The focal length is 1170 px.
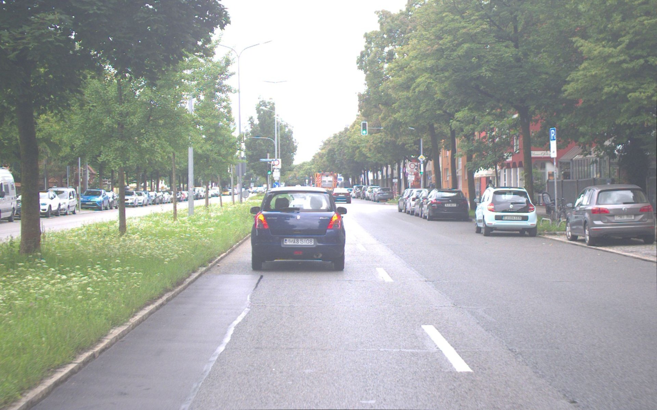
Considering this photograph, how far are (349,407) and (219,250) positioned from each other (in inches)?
554

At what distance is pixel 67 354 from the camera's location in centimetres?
915

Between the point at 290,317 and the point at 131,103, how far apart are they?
13449mm

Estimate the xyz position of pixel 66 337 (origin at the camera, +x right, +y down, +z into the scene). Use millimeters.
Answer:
(-2139, 1120, 9647)

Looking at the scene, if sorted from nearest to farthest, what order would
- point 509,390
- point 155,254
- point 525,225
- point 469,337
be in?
point 509,390 → point 469,337 → point 155,254 → point 525,225

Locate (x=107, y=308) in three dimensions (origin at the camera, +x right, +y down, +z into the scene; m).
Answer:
(-2.16, 1.06, 11.62)

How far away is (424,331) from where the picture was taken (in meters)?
12.1

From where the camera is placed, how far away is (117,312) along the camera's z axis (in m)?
11.7

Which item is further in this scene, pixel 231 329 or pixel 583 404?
pixel 231 329

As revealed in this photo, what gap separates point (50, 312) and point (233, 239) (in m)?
15.4

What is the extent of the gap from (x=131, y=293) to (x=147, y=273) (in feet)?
8.76

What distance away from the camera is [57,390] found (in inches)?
325

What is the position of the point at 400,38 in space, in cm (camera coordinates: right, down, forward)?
(455, -995, 7233)

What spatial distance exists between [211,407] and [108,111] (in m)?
18.5

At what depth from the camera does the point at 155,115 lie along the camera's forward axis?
84.9 ft

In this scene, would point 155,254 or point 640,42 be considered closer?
point 155,254

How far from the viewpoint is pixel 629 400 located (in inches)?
329

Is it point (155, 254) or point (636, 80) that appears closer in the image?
point (155, 254)

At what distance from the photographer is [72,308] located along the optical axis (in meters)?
11.3

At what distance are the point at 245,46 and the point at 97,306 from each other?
36369 millimetres

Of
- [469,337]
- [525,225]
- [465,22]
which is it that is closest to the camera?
[469,337]

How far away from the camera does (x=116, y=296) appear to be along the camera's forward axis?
1285cm

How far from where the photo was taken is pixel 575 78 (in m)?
44.9
